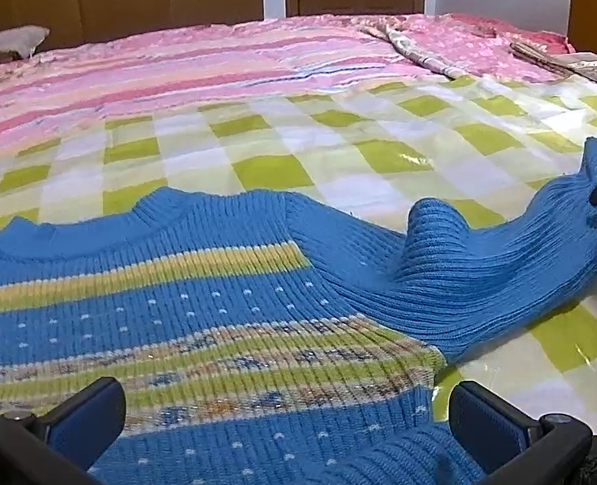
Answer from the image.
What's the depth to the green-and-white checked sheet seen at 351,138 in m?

around 0.460 m

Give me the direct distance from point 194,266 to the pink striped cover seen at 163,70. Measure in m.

around 0.577 m

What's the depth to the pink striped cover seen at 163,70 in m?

around 0.762 m

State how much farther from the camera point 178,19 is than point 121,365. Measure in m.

around 1.806 m

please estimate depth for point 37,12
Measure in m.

around 1.785 m

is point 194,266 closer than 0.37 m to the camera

yes

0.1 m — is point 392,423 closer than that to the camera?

no

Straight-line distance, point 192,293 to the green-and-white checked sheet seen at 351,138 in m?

around 0.251 m

